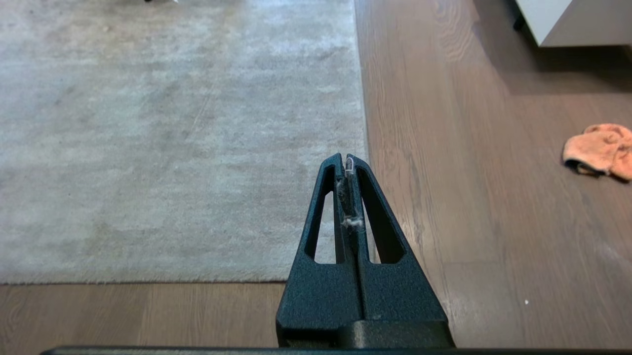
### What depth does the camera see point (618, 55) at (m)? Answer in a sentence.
It's 0.997 metres away.

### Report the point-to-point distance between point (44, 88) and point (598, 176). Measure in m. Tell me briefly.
Around 1.568 metres.

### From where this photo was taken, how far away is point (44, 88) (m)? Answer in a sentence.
Its depth is about 0.964 metres.

